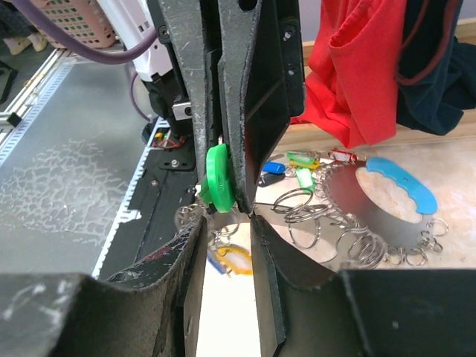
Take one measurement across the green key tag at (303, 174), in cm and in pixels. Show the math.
Real size ≈ 3.5 cm
Edges: (301, 167), (308, 187)
Size in the image = √((308 − 301)² + (187 − 167)²) = 21 px
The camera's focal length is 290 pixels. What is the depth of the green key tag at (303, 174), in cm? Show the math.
Depth = focal length × real size / size in the image = 290 × 3.5 / 21 = 48.3 cm
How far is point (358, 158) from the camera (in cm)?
46.0
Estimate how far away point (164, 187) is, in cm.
50.8
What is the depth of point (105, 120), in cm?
64.8
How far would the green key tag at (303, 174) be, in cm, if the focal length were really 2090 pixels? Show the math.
Depth = focal length × real size / size in the image = 2090 × 3.5 / 21 = 348.3 cm
